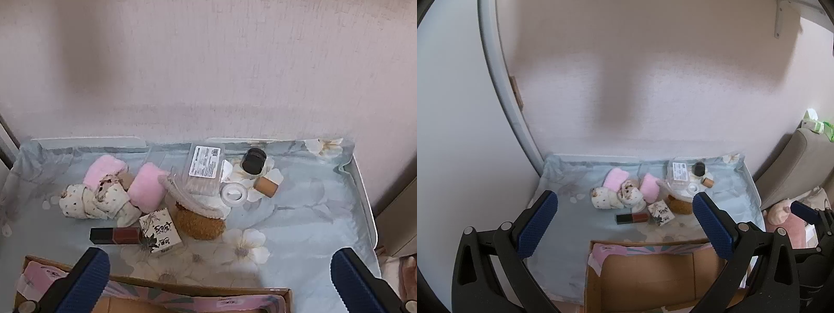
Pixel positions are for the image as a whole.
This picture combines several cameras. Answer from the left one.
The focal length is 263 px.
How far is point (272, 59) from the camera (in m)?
0.332
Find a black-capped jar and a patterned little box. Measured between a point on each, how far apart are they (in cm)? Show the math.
Black-capped jar: at (254, 159), depth ≈ 44.4 cm
Patterned little box: at (159, 229), depth ≈ 37.5 cm
Offset in the image plane ≈ 18.2 cm
Depth offset = 44.4 - 37.5 = 6.9 cm
Straight-line distance = √(offset in the image plane² + depth offset²) = √(18.2² + 6.9²) = 19.5 cm
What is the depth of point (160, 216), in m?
0.389
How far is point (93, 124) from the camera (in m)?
0.409
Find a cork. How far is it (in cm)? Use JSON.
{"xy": [267, 186], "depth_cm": 42.7}
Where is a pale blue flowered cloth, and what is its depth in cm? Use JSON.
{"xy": [305, 226], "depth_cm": 39.6}
